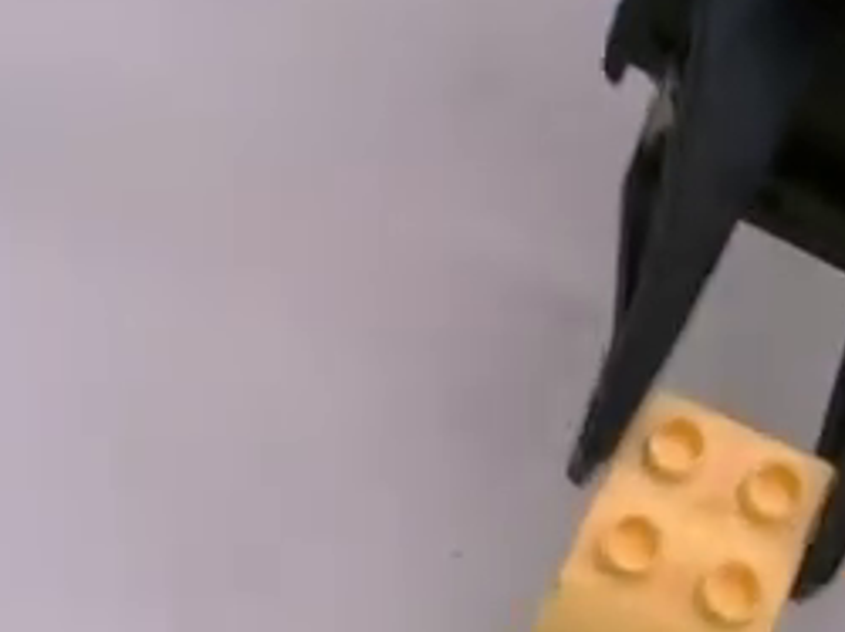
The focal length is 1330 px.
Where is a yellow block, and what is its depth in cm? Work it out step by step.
Pixel: (670, 593)
Edges: (583, 526), (780, 616)
Size in pixels = √((780 - 583)² + (616 - 526)²) = 217 px
True size ≈ 3.1 cm
Distance from the camera = focal length × true size / size in pixels = 1330 × 3.1 / 217 = 19.0 cm
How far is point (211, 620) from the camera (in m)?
0.271
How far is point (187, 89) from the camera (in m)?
0.379
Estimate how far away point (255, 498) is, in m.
0.292
